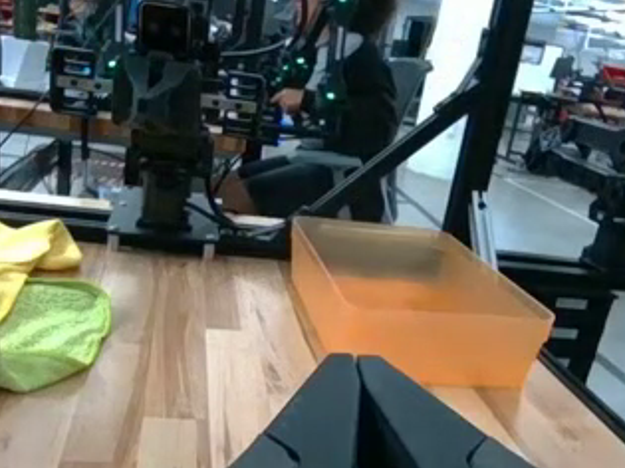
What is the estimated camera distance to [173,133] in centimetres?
72.0

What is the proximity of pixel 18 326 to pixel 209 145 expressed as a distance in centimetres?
31.4

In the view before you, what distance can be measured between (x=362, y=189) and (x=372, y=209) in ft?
0.181

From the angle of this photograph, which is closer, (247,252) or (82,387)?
(82,387)

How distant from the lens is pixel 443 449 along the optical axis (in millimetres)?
70

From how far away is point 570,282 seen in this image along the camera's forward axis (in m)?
0.853

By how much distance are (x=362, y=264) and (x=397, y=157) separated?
0.442 ft

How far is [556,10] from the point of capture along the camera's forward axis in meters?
4.861

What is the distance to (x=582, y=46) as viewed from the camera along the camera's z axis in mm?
4888

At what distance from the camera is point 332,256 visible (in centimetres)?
73.3

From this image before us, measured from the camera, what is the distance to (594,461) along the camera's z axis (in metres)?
0.443

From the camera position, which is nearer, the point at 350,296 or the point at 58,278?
the point at 58,278

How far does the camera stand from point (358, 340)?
1.665ft

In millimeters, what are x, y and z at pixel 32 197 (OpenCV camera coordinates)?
(-354, -46, 810)

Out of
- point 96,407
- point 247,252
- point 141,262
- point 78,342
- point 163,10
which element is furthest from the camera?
point 247,252

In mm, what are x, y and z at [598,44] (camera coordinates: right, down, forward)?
(2114, -1399, 4859)

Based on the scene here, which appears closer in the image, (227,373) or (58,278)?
(227,373)

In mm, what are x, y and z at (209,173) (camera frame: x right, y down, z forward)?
(-120, -69, 751)

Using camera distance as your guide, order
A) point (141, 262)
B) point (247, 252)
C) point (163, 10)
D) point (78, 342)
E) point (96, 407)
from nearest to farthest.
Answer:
point (96, 407)
point (78, 342)
point (163, 10)
point (141, 262)
point (247, 252)

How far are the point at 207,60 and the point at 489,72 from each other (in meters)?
0.342

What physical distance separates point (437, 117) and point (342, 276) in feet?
0.712

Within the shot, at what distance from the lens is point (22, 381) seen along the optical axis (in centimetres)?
41.7

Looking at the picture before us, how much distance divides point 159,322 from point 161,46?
242 mm
